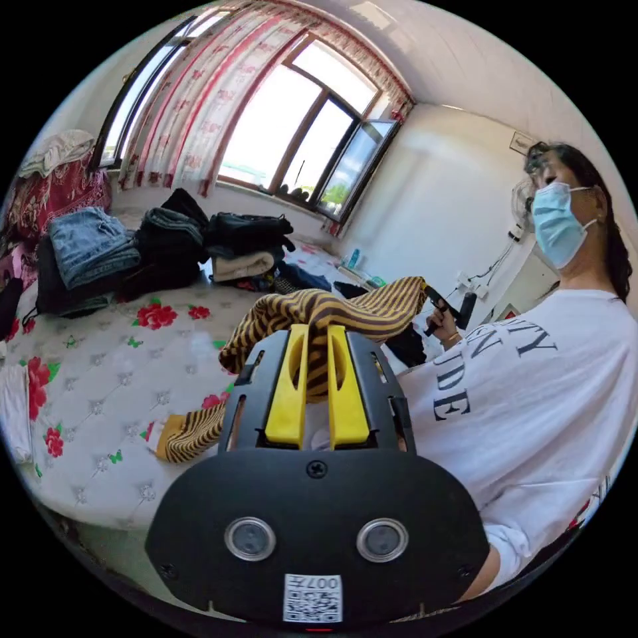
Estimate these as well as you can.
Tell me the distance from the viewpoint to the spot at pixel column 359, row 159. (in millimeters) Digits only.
1814
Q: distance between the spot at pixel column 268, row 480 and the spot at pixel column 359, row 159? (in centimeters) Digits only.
282
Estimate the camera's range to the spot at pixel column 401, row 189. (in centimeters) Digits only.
176
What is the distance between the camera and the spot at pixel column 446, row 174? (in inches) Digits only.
54
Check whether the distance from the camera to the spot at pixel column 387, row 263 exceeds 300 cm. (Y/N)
N
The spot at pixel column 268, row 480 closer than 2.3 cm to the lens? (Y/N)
N
